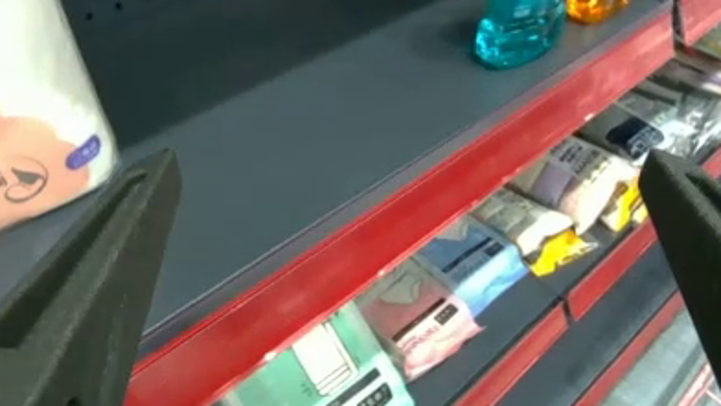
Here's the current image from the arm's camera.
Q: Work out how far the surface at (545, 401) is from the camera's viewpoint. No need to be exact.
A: Approximately 112cm.
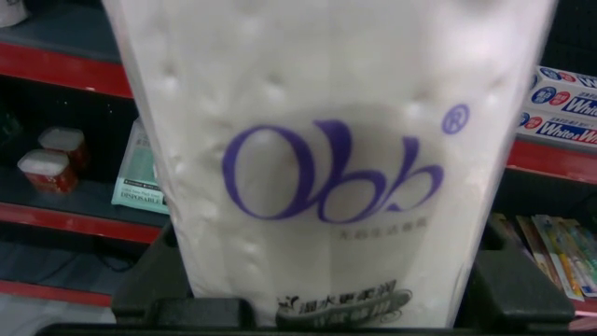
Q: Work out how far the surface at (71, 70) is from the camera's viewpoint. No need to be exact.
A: Approximately 40cm.
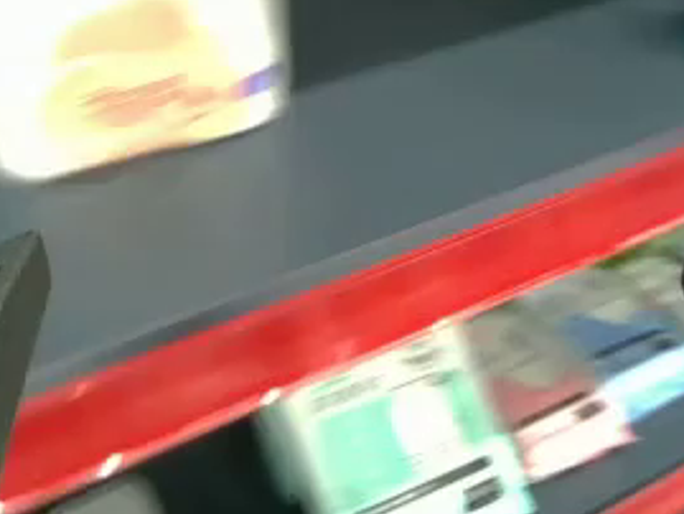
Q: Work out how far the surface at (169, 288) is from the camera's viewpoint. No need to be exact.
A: Approximately 36cm.
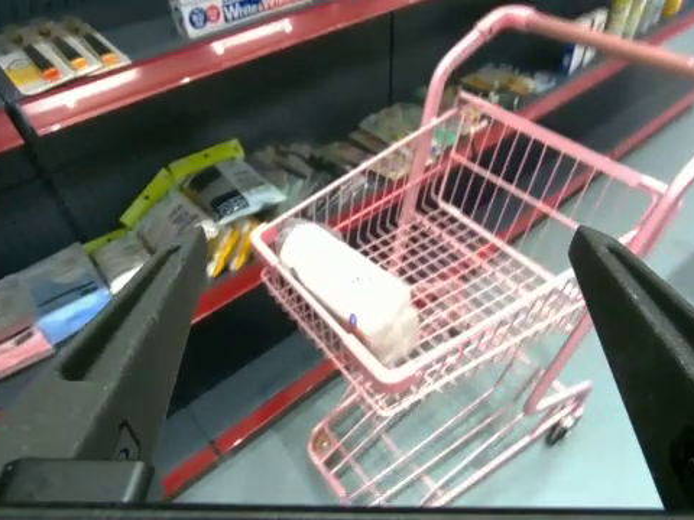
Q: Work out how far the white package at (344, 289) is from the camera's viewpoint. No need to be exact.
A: Approximately 55cm.
